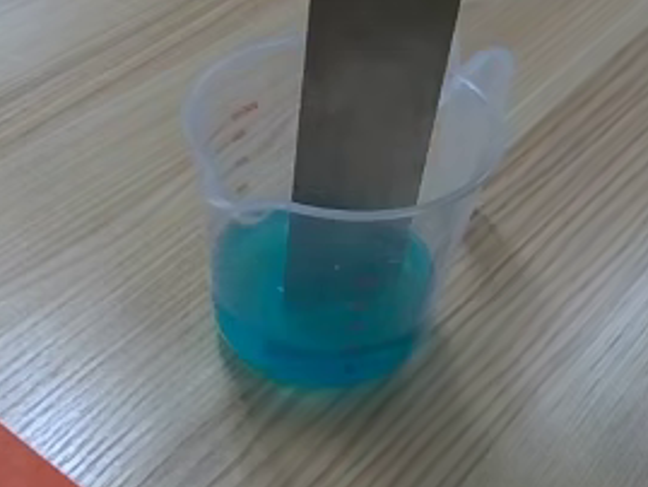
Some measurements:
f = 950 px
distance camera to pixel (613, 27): 20.4 inches
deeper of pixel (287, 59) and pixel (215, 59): Pixel (215, 59)
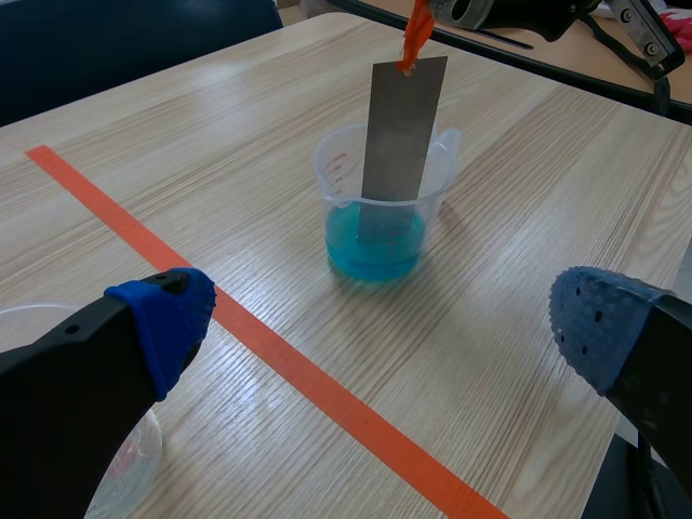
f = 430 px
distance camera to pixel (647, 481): 9.0 inches
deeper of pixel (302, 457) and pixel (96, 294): Pixel (96, 294)
